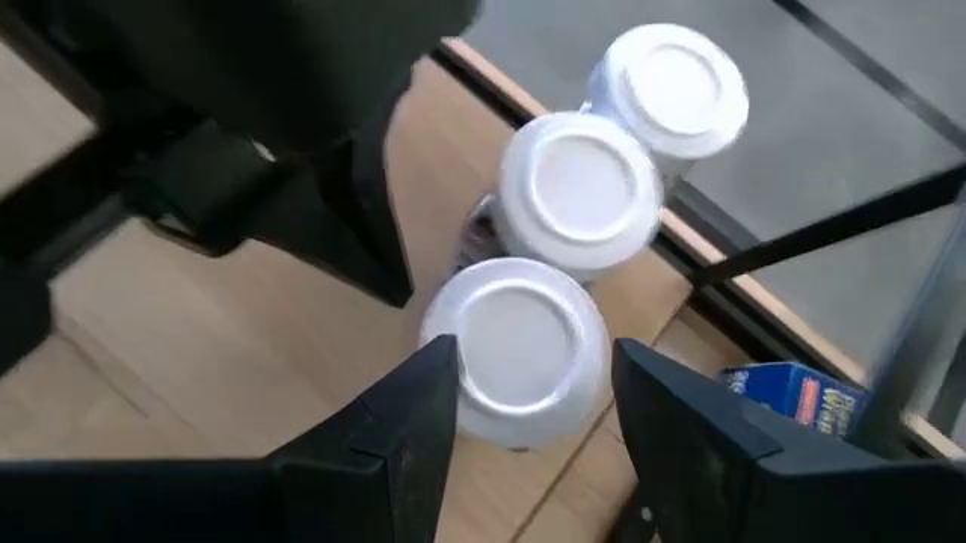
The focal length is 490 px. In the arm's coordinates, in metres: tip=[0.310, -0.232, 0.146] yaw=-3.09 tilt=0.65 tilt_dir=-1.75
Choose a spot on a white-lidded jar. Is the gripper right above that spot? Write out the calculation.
White-lidded jar: pixel (521, 315)
Where the gripper would land: (531, 360)
Offset right in the image ≈ -0.002 m
Offset up in the image ≈ 0.010 m
Image right, in the arm's axes = (cos(yaw), sin(yaw)) = (cos(-3.09), sin(-3.09)) = (-0.999, -0.052)
Image up, in the arm's axes = (-sin(yaw), cos(yaw)) = (0.052, -0.999)
Move = offset right × image right + offset up × image up = -0.002 × (-0.999, -0.052) + 0.010 × (0.052, -0.999) = (0.003, -0.010) m
Goal = tip + move = (0.310, -0.232) + (0.003, -0.010) = (0.313, -0.242) m
Length of the move = √(0.003² + (-0.010)²) = 0.010 m
Lined up (within 0.02 m)? 0.010 < 0.02, so yes
